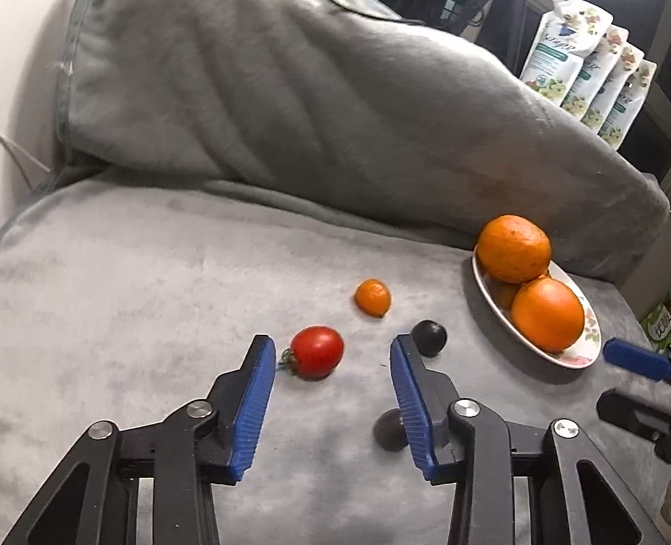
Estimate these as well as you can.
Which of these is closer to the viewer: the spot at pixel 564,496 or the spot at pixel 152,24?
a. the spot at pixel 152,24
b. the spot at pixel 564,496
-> b. the spot at pixel 564,496
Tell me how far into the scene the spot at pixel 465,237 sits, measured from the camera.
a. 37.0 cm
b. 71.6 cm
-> a. 37.0 cm
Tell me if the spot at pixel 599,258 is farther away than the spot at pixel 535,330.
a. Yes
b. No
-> a. Yes
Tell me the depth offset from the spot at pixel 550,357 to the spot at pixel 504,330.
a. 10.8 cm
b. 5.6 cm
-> b. 5.6 cm
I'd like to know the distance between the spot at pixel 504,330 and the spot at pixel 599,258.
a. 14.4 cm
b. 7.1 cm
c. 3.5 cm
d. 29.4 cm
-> d. 29.4 cm
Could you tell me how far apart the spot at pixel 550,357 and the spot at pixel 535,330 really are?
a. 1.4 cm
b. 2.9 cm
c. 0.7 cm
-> b. 2.9 cm
